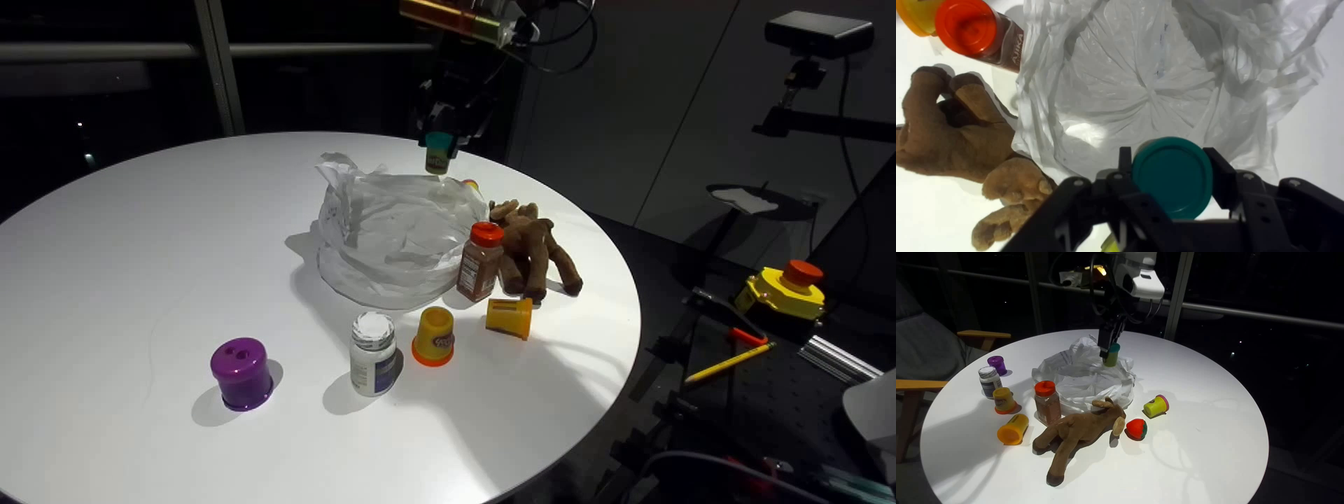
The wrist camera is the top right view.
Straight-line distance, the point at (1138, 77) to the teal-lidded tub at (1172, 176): 0.184m.
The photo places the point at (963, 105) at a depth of 0.272m.
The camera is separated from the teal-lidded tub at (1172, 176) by 0.137m.
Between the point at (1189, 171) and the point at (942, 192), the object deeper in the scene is the point at (942, 192).
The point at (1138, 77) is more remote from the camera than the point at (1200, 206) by 0.164m.
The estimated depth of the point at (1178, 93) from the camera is 0.310m.
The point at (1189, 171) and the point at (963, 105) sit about 0.248m from each other.
